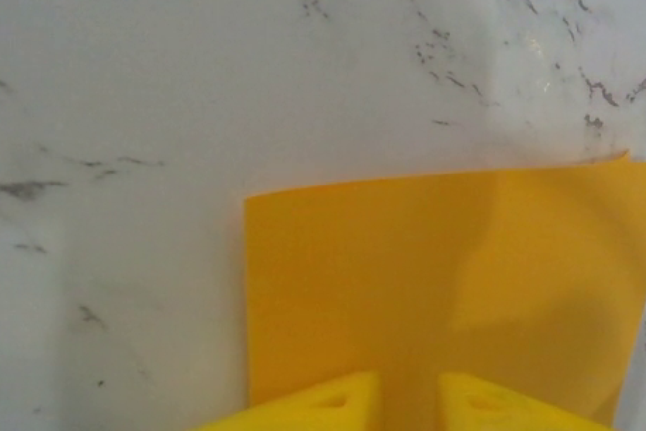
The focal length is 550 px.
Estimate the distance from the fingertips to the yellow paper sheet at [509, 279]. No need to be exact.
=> approx 31 millimetres
